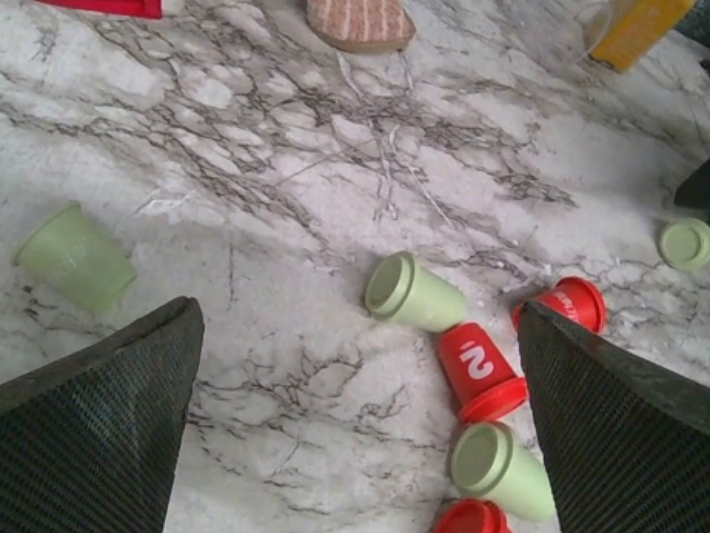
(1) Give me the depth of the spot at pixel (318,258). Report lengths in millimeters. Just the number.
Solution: 303
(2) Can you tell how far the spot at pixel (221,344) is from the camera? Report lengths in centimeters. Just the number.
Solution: 26.2
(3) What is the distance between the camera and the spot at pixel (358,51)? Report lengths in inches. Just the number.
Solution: 15.3
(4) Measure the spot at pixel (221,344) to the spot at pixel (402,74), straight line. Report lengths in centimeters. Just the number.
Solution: 23.3
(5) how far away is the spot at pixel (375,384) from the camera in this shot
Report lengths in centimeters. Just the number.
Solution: 28.2
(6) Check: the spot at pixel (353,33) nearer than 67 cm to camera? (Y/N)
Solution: Y
